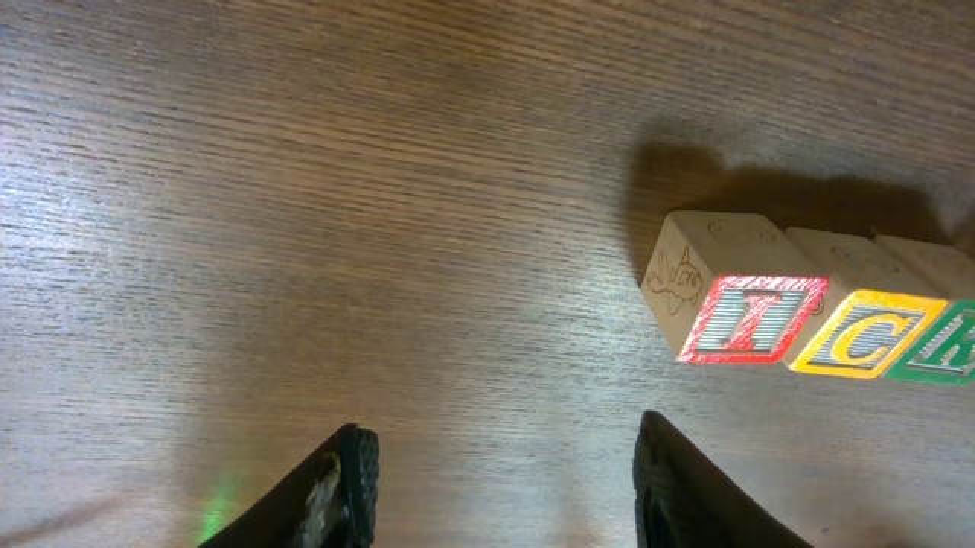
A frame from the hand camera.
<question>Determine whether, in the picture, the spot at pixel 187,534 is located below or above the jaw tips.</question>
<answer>below</answer>
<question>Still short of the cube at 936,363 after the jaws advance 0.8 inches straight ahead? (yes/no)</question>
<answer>yes</answer>
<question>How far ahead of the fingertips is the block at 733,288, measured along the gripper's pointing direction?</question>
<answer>approximately 1.3 inches</answer>
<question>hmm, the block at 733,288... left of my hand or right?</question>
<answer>right</answer>
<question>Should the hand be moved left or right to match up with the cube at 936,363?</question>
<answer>right</answer>
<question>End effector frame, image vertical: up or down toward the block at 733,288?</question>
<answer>up</answer>
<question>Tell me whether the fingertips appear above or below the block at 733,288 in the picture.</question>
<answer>below</answer>
